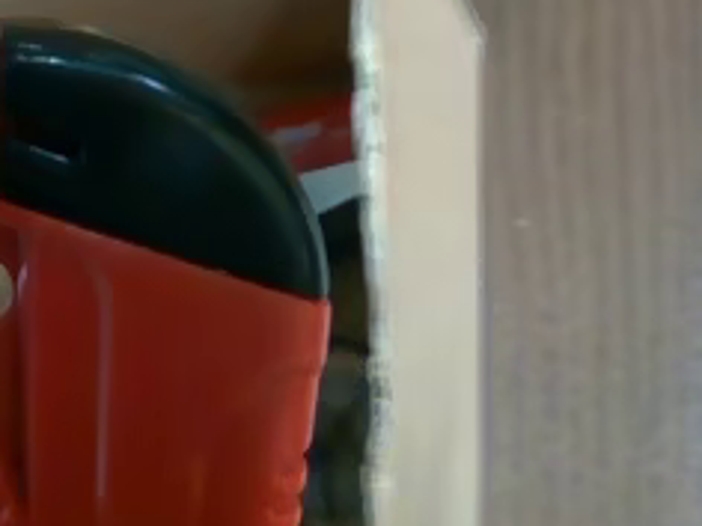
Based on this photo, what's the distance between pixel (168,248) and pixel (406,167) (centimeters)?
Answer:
6.8 centimeters
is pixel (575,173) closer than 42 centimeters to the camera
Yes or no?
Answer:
yes
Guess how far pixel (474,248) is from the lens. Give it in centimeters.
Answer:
20.6 centimeters
